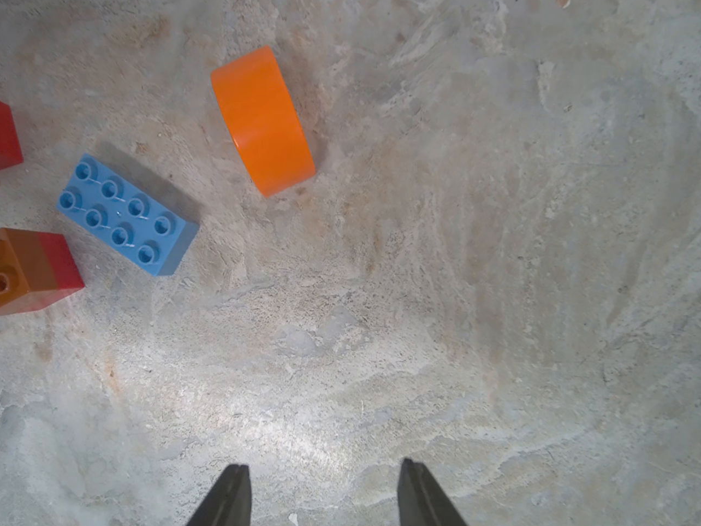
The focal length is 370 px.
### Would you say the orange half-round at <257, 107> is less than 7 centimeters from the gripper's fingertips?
Nope.

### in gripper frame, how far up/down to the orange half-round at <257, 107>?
Up: 7.4 centimeters.

